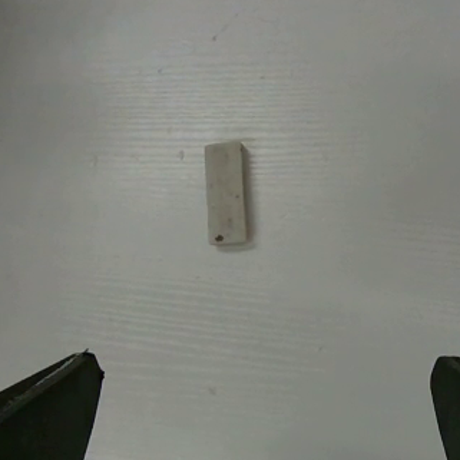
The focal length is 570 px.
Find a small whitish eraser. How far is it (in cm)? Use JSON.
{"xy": [227, 198], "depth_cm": 30.2}
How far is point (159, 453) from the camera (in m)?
0.312
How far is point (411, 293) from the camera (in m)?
0.288
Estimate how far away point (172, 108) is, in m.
0.316
